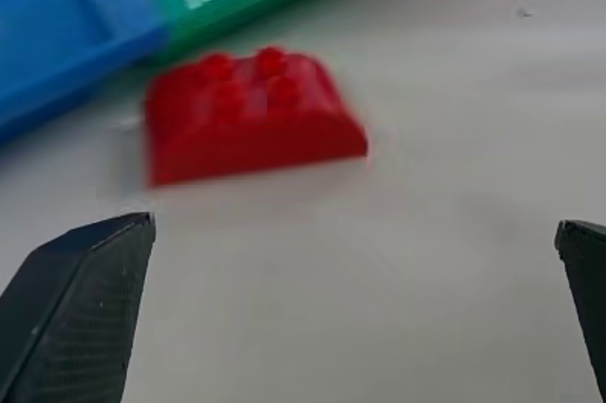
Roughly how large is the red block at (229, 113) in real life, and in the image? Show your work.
Real span ≈ 5.9 cm
Opposite edges: (145, 126), (340, 97)
Span in the image = √((340 - 145)² + (126 - 97)²) = 197 px
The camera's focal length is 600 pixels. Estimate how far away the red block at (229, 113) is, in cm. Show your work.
Depth = focal length · real span / span in the image = 600 · 5.9 / 197 = 18.0 cm
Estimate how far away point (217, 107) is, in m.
0.170
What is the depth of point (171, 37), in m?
0.179
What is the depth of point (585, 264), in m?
0.094
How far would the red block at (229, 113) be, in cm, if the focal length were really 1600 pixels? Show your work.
Depth = focal length · real span / span in the image = 1600 · 5.9 / 197 = 47.9 cm
